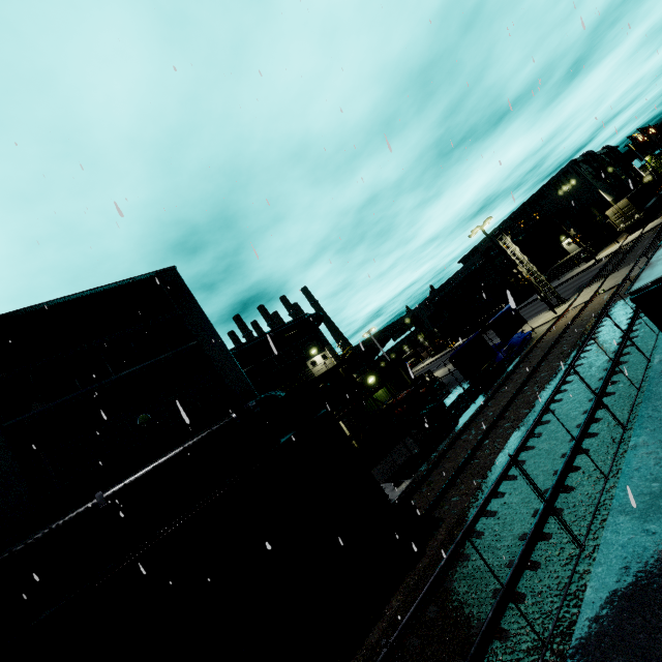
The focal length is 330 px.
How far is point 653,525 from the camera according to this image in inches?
242

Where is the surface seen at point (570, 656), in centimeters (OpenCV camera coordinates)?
(365, 495, 504)

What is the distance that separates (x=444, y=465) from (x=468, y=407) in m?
6.98

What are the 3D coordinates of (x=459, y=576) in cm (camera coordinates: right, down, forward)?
(305, 583, 785)

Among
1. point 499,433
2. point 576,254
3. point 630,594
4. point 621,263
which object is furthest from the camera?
point 576,254

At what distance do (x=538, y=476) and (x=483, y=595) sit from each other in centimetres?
390

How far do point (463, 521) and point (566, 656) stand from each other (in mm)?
4763

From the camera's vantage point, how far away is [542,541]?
715 centimetres

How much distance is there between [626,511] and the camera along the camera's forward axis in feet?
22.1

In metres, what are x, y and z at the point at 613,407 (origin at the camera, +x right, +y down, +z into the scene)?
(8.57, 2.30, 10.03)

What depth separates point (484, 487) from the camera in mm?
10773

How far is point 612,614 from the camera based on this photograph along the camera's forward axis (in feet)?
17.0

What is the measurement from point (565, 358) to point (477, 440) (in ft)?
22.8

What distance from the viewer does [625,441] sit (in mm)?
8484

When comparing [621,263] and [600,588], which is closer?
[600,588]

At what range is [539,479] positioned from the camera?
919 centimetres

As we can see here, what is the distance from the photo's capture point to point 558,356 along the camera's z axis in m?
17.8

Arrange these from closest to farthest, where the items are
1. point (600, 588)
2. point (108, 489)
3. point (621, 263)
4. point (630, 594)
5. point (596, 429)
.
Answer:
point (630, 594) < point (600, 588) < point (596, 429) < point (108, 489) < point (621, 263)

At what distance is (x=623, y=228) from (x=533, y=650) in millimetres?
53405

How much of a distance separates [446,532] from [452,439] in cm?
747

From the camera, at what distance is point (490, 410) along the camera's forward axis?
16906 mm

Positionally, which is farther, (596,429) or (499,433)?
(499,433)
